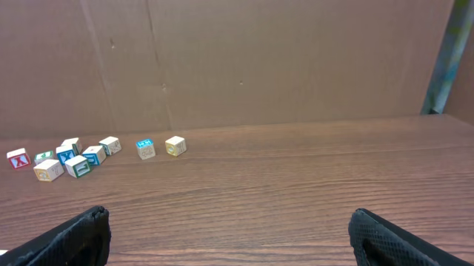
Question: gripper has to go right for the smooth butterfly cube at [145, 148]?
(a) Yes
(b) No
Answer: b

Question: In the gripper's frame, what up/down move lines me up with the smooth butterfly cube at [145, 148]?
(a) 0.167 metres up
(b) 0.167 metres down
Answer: b

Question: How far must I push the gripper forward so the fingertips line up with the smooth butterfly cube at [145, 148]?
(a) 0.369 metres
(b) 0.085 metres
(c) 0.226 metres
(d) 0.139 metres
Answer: a

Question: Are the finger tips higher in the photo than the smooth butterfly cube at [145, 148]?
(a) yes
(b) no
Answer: b

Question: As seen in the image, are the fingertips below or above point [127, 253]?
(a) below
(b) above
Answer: b

